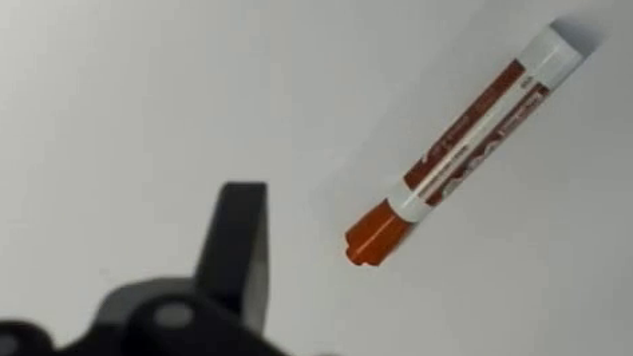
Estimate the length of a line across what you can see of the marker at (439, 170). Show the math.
True size ≈ 12.3 cm
Endpoints: (352, 261), (567, 40)
Apparent size = √((567 - 352)² + (261 - 40)²) = 308 px
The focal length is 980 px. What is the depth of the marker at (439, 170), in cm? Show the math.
Depth = focal length · true size / apparent size = 980 · 12.3 / 308 = 39.1 cm
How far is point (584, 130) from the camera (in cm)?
38.7
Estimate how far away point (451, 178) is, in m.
0.392
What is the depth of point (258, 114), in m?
0.391
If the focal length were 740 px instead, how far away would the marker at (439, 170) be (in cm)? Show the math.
Depth = focal length · true size / apparent size = 740 · 12.3 / 308 = 29.6 cm
